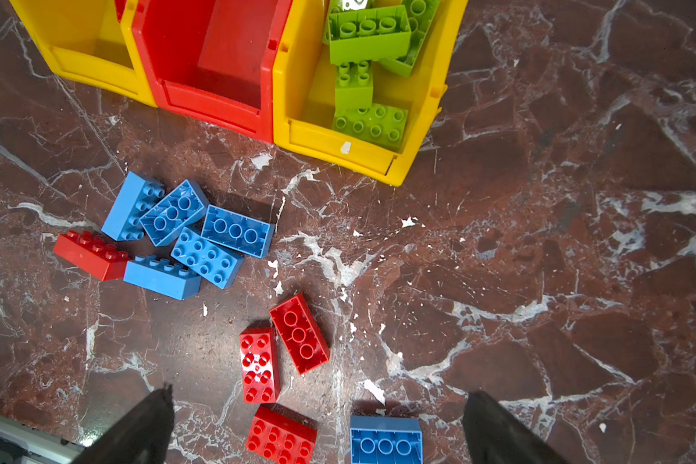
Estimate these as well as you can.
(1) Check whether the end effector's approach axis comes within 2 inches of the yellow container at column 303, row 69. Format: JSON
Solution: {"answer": false}
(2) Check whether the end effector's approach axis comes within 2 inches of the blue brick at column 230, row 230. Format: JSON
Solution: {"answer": false}
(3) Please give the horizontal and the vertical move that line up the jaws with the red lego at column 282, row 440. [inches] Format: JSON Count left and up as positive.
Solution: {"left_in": 1.1, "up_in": -8.2}
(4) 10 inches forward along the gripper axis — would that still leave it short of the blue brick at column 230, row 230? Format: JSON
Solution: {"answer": false}
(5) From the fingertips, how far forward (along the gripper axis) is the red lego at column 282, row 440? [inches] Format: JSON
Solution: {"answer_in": 4.4}
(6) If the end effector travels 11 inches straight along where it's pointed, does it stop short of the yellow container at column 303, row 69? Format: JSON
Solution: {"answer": false}
